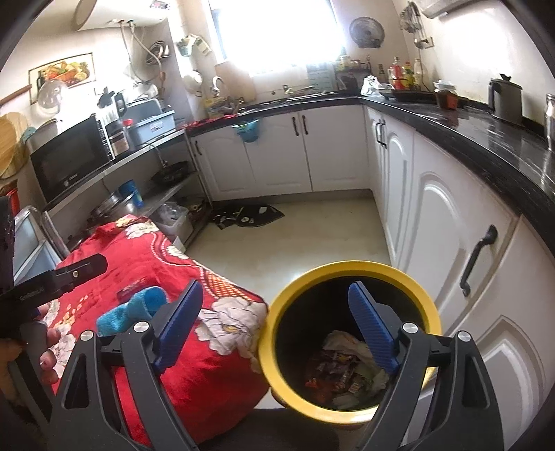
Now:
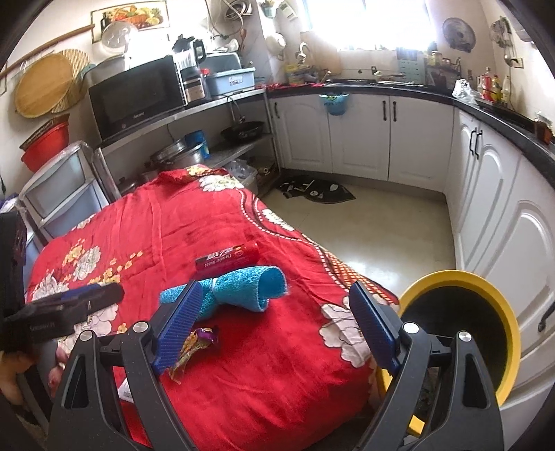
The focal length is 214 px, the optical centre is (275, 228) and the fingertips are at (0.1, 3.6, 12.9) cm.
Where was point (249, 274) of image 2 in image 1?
[138, 293]
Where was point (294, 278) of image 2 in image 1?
[178, 294]
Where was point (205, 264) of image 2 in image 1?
[122, 294]
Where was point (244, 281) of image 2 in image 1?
[136, 299]
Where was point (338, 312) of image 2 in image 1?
[207, 314]
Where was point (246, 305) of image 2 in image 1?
[141, 316]
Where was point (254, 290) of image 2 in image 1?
[143, 303]
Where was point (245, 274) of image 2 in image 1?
[137, 294]
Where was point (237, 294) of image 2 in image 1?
[134, 309]
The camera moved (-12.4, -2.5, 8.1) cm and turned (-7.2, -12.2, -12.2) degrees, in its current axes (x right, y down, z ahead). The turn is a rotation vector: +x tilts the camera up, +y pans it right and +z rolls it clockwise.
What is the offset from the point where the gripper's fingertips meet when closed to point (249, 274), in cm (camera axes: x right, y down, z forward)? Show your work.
In image 1: (138, 293)
Lens distortion: too large to triangulate
Estimated depth ≈ 21.3 cm
Right of the camera ≈ -2.7 cm
Down from the camera ≈ 4.7 cm
From the fingertips = (right, down, depth) - fingertips = (-2.7, 4.7, 21.3) - (0.1, 3.6, 12.9) = (-2.8, 1.1, 8.4) cm
If I closed now, would that point be between the fingertips? no
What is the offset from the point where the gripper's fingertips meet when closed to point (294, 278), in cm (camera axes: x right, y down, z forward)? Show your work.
In image 1: (178, 294)
Lens distortion: too large to triangulate
Estimated depth ≈ 26.6 cm
Right of the camera ≈ 2.4 cm
Down from the camera ≈ 6.4 cm
From the fingertips = (right, down, depth) - fingertips = (2.4, 6.4, 26.6) - (0.1, 3.6, 12.9) = (2.3, 2.8, 13.7) cm
If I closed now, would that point be between the fingertips? no
